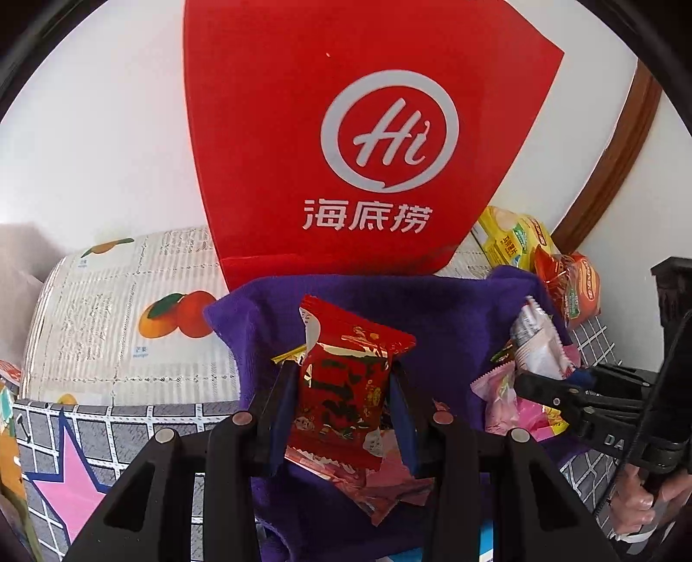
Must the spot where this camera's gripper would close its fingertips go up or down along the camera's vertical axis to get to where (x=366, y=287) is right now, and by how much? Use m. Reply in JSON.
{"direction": "up", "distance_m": 0.045}

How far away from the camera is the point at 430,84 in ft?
0.329

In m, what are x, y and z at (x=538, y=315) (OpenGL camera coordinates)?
(0.143, -0.011, -0.154)

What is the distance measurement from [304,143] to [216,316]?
134 mm

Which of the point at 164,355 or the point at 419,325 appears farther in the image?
the point at 419,325

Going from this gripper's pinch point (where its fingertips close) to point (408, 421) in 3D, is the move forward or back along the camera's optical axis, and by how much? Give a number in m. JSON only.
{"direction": "back", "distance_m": 0.052}

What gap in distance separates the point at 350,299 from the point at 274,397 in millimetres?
138

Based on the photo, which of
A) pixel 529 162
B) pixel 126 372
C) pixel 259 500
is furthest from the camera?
pixel 529 162

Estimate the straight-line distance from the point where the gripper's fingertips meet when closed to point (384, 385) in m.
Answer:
0.030

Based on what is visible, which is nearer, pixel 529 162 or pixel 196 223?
pixel 196 223

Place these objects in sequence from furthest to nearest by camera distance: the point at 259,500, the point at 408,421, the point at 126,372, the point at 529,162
1. the point at 529,162
2. the point at 126,372
3. the point at 259,500
4. the point at 408,421

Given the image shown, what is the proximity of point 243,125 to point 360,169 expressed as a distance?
74 mm

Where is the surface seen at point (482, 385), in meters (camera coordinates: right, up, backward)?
(0.124, -0.075, -0.203)

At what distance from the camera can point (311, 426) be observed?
10.4 centimetres

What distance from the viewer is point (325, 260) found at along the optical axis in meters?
0.214

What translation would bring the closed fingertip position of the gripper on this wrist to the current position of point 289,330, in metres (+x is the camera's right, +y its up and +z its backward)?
(-0.041, 0.011, -0.074)

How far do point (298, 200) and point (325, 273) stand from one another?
77 mm

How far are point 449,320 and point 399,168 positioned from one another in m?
0.156

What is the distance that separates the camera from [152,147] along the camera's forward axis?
17.9 centimetres

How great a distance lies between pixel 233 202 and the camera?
150 millimetres

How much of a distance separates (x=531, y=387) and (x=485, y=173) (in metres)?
0.158

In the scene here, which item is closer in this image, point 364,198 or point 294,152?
point 294,152

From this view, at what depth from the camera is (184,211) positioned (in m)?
0.254

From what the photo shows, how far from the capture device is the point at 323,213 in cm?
17.5

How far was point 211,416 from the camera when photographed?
0.166 m

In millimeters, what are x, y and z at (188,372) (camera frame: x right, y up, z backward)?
(-122, -58, -182)

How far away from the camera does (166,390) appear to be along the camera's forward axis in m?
0.168
